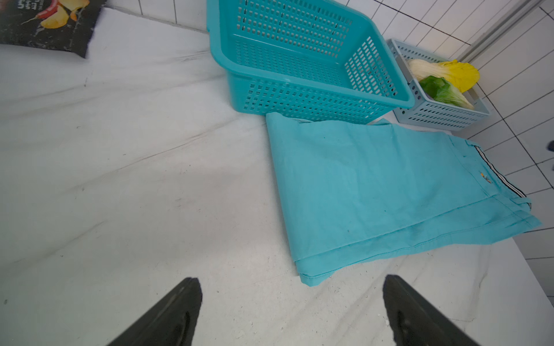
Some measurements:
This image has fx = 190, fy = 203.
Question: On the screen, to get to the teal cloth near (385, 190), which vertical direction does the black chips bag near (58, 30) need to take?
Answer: down

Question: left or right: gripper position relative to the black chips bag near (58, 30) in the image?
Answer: right

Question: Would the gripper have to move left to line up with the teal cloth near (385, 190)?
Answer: no

